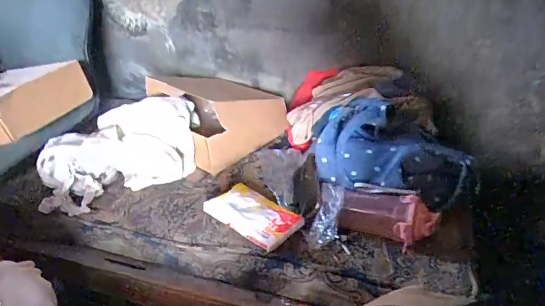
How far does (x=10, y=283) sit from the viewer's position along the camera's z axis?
0.557 meters

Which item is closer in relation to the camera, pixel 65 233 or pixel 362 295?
pixel 362 295

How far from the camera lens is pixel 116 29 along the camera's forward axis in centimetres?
107.2

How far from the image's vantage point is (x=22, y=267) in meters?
0.589

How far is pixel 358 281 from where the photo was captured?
2.002 feet

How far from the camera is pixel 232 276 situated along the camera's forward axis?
669 millimetres

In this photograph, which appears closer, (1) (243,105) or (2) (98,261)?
(2) (98,261)

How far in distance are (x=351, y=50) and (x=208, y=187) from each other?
0.531 metres

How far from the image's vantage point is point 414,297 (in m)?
0.457

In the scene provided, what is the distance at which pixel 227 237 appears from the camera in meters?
0.697

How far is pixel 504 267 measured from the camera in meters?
0.593

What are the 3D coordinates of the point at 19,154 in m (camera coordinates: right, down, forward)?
(-0.509, 0.002, 0.762)

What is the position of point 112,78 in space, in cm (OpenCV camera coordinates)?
(-48.1, -22.4, 113.5)

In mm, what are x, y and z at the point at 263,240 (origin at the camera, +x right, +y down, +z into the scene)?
(-16, 154, 663)

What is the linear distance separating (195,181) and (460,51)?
0.602 metres

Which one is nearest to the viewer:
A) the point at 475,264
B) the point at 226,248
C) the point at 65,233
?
the point at 475,264

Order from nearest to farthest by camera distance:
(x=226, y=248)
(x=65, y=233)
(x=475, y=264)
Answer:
(x=475, y=264) → (x=226, y=248) → (x=65, y=233)

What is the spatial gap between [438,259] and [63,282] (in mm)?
702

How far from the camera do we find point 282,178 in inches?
34.82

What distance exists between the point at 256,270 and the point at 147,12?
2.497ft

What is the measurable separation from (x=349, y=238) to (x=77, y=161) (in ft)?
1.898

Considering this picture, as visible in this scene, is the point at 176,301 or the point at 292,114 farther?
the point at 292,114

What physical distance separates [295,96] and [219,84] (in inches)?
8.24
